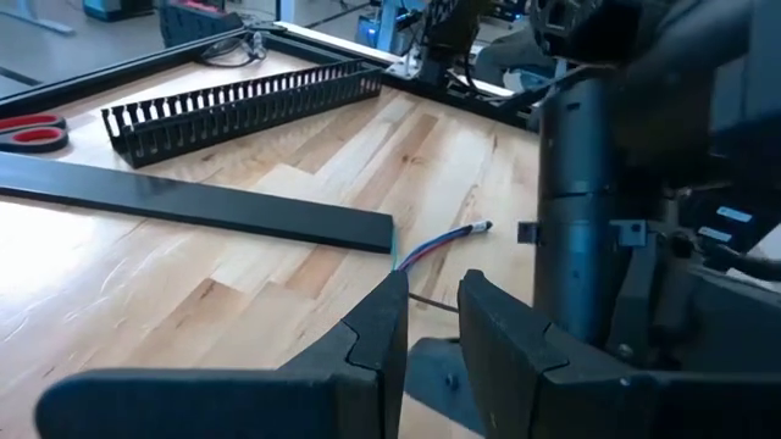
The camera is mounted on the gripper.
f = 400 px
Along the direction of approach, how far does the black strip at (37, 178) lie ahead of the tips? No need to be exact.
25 centimetres.
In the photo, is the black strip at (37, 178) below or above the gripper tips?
Above.
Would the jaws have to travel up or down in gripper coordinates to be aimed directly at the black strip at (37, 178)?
Down.
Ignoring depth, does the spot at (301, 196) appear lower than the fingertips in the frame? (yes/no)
No.
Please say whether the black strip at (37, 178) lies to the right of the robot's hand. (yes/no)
No.
